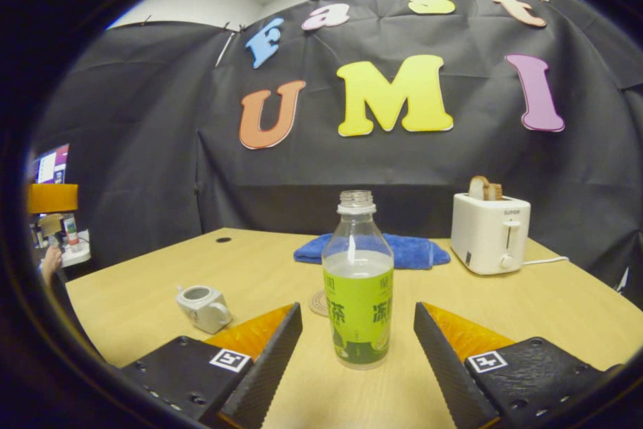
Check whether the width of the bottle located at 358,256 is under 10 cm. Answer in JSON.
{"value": true}
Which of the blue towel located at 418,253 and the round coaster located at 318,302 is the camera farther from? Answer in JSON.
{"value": "blue towel"}
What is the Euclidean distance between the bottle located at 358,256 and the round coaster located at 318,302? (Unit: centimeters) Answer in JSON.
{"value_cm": 21.2}
